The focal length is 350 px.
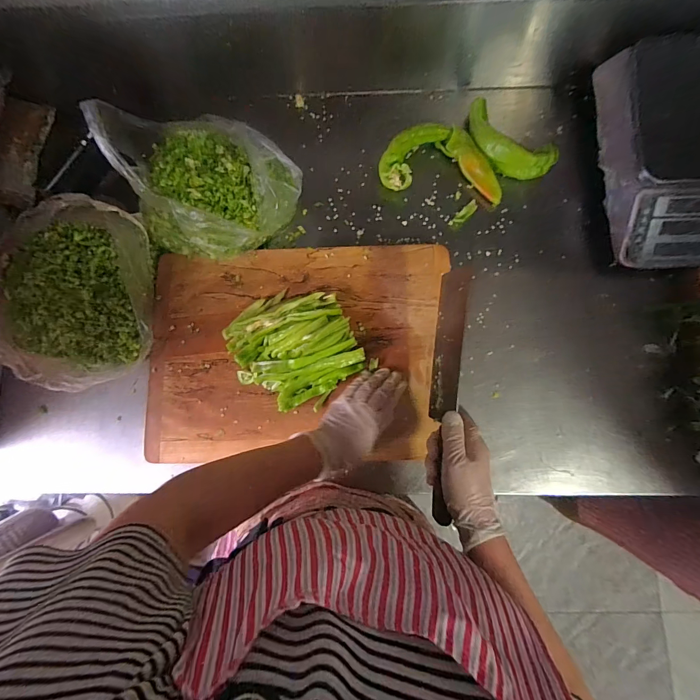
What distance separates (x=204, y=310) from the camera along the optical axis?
1.867 ft

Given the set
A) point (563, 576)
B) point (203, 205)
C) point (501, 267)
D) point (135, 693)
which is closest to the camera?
point (135, 693)

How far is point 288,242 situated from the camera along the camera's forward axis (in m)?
0.624

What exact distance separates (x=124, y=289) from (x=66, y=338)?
11.3 cm

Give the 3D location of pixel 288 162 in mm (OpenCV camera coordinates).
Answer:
(-94, -285, 519)

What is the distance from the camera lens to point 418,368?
540 mm

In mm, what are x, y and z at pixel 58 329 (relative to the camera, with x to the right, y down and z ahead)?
(-449, -33, 535)

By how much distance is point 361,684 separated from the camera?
0.587 feet

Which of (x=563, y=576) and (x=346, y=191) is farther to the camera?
(x=563, y=576)

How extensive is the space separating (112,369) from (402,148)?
59.8 cm

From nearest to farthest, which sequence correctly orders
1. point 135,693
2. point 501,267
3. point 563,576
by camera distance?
point 135,693 → point 501,267 → point 563,576

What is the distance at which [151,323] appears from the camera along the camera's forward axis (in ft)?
1.837

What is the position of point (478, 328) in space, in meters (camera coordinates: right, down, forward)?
(0.219, -0.038, 0.594)

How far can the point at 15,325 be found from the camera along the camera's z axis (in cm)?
51.9

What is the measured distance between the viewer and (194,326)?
568mm

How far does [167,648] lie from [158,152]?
61.9cm

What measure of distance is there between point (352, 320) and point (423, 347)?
0.391 feet

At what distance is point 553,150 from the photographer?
0.584 metres

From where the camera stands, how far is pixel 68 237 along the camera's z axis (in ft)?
1.790

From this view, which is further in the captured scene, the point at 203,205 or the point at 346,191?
the point at 346,191

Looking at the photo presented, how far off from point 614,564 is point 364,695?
4.739 ft

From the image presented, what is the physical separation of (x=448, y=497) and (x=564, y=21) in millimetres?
796

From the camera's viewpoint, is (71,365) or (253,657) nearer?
(253,657)
